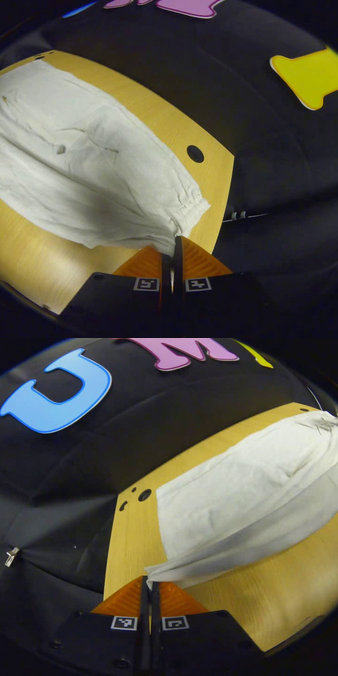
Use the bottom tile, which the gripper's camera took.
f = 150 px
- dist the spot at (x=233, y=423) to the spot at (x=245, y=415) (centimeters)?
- Straight line: 7.3 centimeters.
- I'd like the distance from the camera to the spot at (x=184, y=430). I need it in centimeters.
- Estimated at 42.9 centimeters.
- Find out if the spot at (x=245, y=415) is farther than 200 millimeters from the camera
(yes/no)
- Yes.
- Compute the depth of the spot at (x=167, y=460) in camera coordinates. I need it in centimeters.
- Maybe 52.3 centimeters.
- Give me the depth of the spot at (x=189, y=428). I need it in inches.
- I'd estimate 16.8 inches.
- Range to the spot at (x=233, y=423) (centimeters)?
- Estimated at 43.5 centimeters.
